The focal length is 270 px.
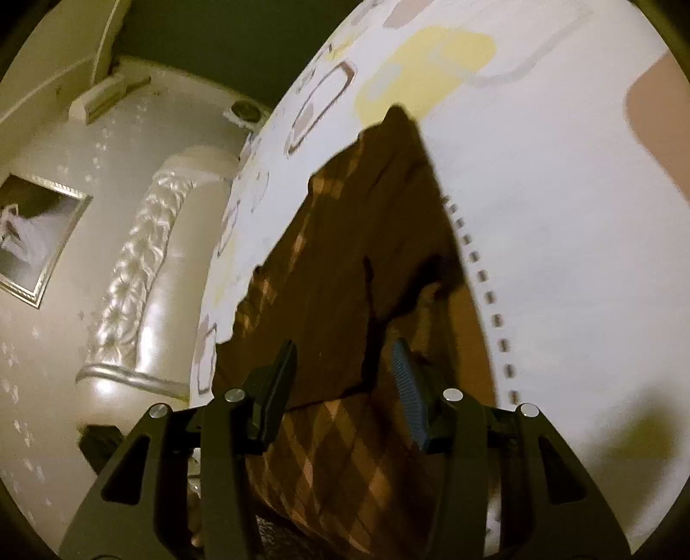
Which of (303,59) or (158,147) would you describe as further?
(303,59)

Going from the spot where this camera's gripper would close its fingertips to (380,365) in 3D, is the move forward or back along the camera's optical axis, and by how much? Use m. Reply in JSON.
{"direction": "forward", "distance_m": 0.027}

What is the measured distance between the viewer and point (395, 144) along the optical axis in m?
0.196

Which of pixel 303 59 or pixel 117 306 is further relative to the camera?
pixel 303 59

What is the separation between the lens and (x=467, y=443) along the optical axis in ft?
0.187

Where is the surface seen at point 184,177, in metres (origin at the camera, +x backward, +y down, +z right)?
(-1.362, -0.649, -1.007)

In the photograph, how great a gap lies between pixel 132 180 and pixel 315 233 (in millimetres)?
1998

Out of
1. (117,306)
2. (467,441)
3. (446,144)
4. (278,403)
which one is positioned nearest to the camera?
(467,441)

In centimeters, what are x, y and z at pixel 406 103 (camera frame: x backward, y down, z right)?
(-22.1, -18.0, 6.2)

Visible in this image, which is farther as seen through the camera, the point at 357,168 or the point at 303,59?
the point at 303,59

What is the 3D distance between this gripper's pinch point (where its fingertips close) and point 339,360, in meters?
0.062

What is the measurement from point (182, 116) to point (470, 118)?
2.754 meters

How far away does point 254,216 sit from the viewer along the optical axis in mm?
633

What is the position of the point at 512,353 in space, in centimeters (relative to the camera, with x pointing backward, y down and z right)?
(-9.8, 3.3, 7.5)

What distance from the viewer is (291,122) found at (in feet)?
2.178

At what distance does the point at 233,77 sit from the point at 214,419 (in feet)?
9.924

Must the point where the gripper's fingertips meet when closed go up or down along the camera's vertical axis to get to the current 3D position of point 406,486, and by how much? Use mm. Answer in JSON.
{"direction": "down", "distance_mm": 76}

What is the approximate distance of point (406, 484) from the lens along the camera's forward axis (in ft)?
0.362

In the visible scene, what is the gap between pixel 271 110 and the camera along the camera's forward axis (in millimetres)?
2280

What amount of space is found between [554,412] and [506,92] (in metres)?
0.193

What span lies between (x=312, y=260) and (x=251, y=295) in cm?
19.8

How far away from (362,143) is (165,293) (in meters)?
1.171

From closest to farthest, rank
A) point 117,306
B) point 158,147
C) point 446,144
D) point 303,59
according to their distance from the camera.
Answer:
point 446,144 < point 117,306 < point 158,147 < point 303,59

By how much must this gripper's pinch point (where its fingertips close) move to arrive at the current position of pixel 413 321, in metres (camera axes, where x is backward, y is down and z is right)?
(-0.014, -0.014, 0.037)

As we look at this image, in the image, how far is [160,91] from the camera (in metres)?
1.803

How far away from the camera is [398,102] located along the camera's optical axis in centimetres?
23.3

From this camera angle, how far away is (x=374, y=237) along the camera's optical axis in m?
0.188
